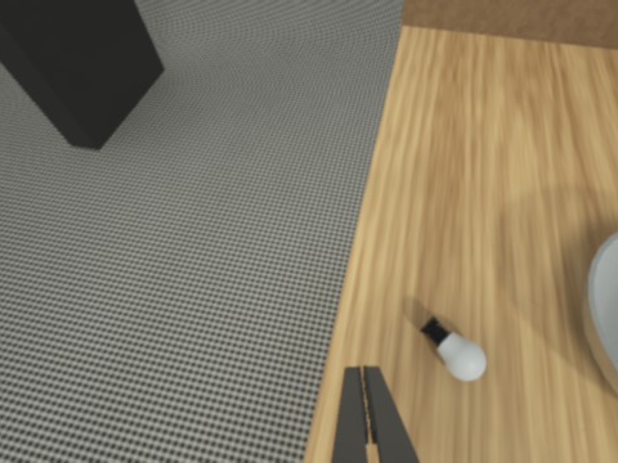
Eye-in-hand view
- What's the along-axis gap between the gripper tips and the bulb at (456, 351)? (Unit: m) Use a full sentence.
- Measured along the approach axis, the fingertips are short of the bulb at (456, 351) by 0.047 m.
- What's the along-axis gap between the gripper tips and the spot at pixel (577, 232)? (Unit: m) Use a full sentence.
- Measured along the approach axis, the fingertips are short of the spot at pixel (577, 232) by 0.123 m.
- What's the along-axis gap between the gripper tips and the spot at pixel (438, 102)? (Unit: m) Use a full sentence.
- Measured along the approach axis, the fingertips are short of the spot at pixel (438, 102) by 0.228 m.
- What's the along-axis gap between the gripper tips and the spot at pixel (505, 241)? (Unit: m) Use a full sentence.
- Measured along the approach axis, the fingertips are short of the spot at pixel (505, 241) by 0.118 m.
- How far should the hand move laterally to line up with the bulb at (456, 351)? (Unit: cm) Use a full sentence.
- The lateral move that lines the hand up with the bulb at (456, 351) is 5.6 cm right.
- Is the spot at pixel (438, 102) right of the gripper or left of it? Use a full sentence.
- The spot at pixel (438, 102) is positioned to the gripper's right.
